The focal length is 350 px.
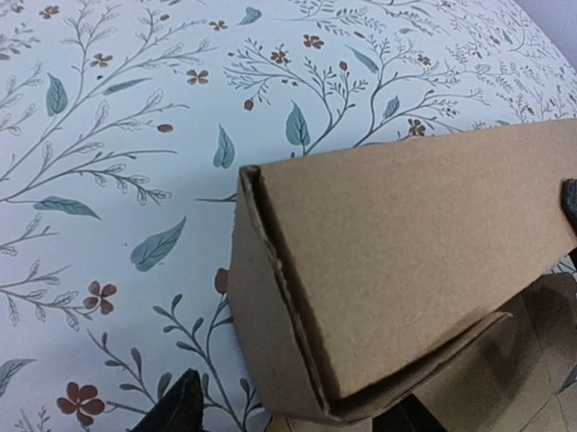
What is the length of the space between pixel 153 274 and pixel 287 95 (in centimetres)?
12.8

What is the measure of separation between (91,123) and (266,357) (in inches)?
5.80

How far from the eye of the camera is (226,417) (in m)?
0.126

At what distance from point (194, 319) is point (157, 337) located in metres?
0.018

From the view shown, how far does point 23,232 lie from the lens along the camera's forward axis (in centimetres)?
13.0

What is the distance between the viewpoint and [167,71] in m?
0.187

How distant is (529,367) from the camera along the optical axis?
0.173 m

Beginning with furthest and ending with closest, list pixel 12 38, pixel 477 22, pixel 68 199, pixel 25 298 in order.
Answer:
pixel 477 22 > pixel 12 38 > pixel 68 199 > pixel 25 298

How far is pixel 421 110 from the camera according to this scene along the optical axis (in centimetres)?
23.4

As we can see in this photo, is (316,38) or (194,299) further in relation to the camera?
(316,38)

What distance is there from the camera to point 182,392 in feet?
0.255

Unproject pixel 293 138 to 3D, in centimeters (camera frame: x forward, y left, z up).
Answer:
(19.1, -0.3, 4.3)

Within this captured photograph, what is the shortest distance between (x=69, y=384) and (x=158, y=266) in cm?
6.6

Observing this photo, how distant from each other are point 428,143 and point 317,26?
0.200 meters

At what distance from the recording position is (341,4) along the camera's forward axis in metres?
0.266

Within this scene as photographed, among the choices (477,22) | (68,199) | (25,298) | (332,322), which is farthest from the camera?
(477,22)

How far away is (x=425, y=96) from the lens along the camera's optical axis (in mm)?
242

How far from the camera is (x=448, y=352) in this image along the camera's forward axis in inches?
2.52

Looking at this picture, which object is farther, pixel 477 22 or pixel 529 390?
pixel 477 22

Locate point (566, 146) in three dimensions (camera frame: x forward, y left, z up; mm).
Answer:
(115, -118, 29)

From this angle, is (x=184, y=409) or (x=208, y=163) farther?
(x=208, y=163)

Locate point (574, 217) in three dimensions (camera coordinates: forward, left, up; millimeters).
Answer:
(95, -100, -1)

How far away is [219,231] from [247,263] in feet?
0.249
